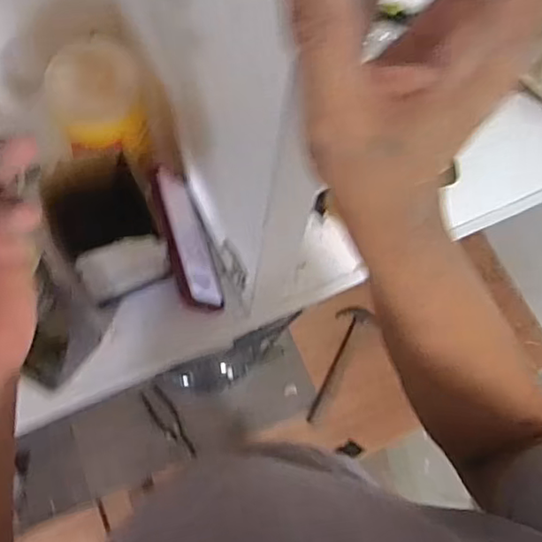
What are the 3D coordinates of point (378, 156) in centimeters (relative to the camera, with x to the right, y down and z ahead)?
(4.1, -4.4, 23.0)

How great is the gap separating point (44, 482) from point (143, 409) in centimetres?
27.1

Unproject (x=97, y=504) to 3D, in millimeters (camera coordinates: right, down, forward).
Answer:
(-391, 527, 1315)

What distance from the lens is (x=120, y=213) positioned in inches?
29.21

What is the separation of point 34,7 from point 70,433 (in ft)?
3.191

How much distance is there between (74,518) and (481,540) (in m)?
1.250

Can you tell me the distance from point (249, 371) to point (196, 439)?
0.666ft

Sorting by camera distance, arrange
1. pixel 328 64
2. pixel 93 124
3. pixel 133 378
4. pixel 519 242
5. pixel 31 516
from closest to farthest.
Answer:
pixel 328 64, pixel 93 124, pixel 133 378, pixel 31 516, pixel 519 242

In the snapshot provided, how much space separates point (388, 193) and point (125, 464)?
1.265 meters

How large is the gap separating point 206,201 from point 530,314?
43.25 inches

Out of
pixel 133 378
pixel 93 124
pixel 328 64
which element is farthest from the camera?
pixel 133 378

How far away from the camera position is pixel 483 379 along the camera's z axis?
35.7cm

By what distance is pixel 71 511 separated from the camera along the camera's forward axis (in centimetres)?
132.6

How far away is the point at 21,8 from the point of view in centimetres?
67.0

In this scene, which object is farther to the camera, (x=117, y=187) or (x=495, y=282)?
(x=495, y=282)

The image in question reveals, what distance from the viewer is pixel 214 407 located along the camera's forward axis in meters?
1.415

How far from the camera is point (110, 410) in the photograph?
1.370m

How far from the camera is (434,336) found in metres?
0.334

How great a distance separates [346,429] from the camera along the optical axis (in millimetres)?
1404

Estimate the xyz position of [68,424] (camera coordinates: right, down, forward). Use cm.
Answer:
(-46.7, 35.5, 134.6)

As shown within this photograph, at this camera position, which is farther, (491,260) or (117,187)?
(491,260)

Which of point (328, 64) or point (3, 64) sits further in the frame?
point (3, 64)

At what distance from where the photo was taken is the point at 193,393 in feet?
4.613
